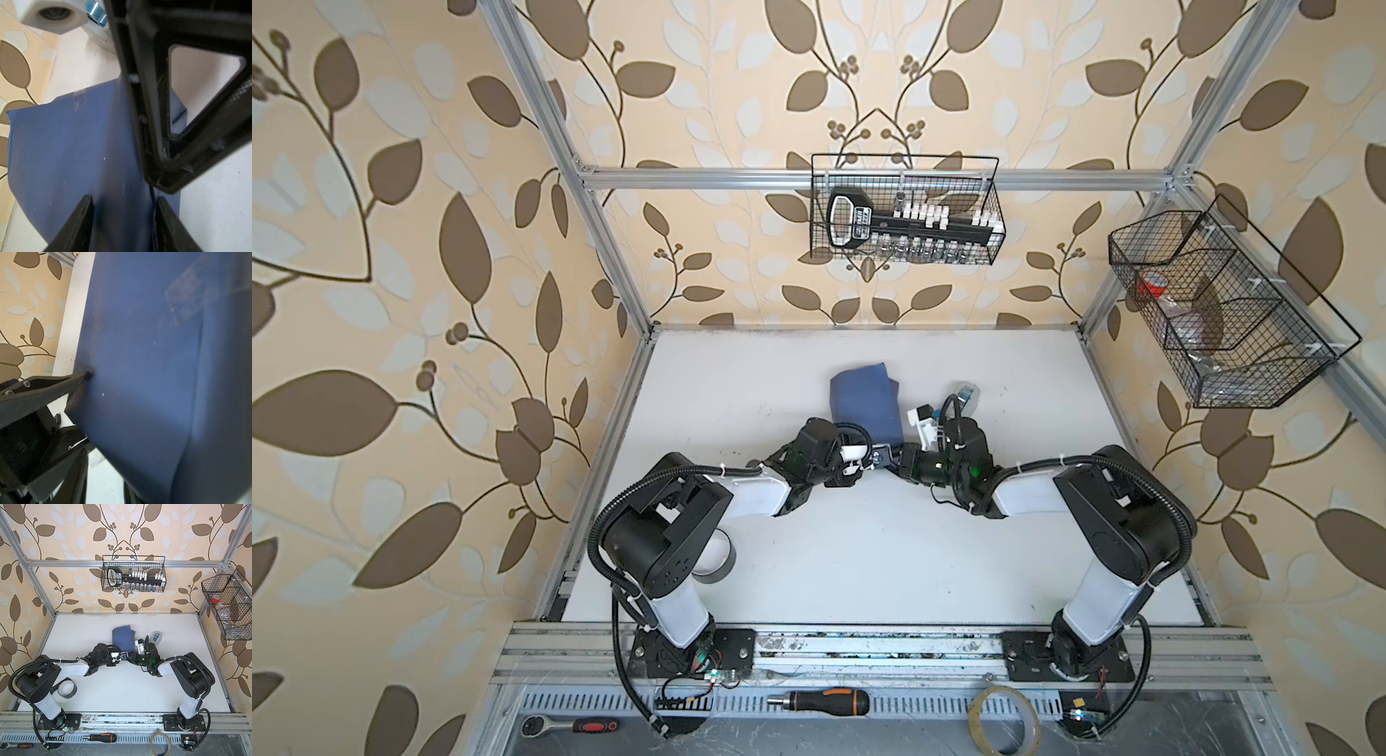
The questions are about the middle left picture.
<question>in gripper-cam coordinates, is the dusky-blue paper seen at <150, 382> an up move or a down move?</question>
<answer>up</answer>
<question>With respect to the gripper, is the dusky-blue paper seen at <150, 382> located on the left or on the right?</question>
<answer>right</answer>
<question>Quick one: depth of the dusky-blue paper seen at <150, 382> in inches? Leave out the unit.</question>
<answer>2.4</answer>
